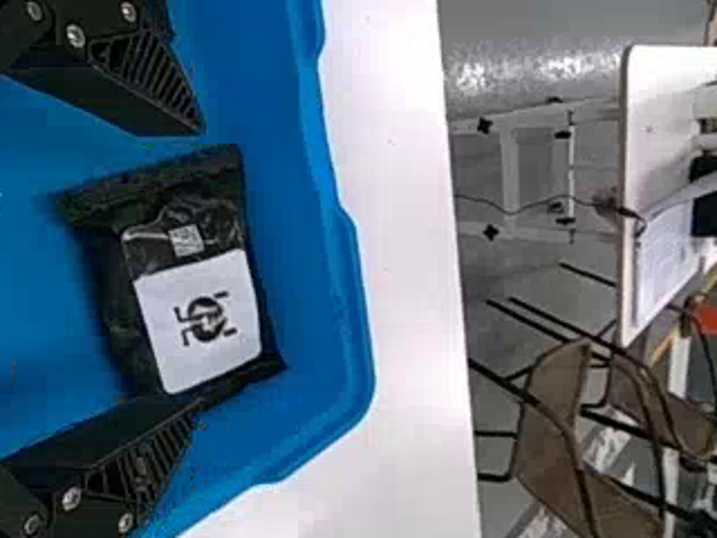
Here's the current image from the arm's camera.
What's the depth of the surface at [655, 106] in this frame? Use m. 0.941 meters
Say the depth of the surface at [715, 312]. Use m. 4.022 meters
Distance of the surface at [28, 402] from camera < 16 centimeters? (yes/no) no
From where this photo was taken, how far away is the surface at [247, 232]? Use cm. 29.0 centimeters
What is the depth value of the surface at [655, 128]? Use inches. 37.6 inches
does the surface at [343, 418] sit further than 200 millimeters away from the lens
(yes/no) yes
